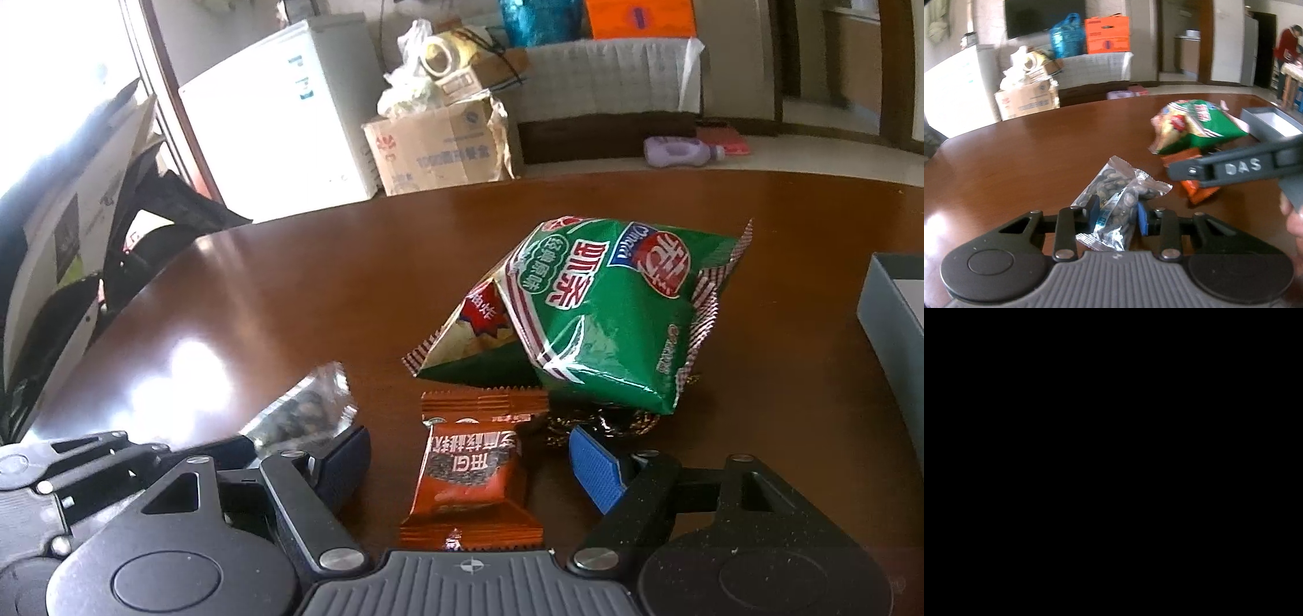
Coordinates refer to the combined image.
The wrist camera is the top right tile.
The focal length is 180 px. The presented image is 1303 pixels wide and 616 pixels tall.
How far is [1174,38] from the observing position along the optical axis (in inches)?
121.52

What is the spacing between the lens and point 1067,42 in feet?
4.816

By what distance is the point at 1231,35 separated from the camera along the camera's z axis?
2.054 m

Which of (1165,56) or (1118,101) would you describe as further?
(1165,56)

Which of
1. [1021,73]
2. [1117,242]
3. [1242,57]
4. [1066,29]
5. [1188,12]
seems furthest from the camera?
[1188,12]

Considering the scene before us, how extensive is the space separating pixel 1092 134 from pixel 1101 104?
0.487ft

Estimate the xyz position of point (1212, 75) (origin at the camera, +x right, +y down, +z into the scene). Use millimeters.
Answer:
(1638, -1314, 2434)

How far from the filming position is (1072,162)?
0.243 metres

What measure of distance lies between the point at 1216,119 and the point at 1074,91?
1733mm

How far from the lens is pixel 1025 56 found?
3.787 ft

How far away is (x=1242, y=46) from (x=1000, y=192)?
150.75 inches

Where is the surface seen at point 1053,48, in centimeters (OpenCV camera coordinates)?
(-62.1, -108.5, 152.3)

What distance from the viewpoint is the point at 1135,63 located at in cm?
206.5

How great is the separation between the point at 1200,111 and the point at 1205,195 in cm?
11.5

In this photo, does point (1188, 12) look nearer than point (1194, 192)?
No

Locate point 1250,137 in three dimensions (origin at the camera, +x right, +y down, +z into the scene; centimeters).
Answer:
(27.3, -3.5, 27.7)

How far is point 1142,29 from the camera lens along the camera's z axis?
71.36 inches

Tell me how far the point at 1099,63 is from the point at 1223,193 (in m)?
1.733

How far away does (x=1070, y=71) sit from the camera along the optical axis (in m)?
1.591

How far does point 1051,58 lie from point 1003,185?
56.63 inches

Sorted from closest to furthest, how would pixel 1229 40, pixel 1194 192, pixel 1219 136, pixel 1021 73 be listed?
pixel 1194 192 < pixel 1219 136 < pixel 1021 73 < pixel 1229 40

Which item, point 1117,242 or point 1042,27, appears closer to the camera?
point 1117,242

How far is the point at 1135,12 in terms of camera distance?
1.670 metres
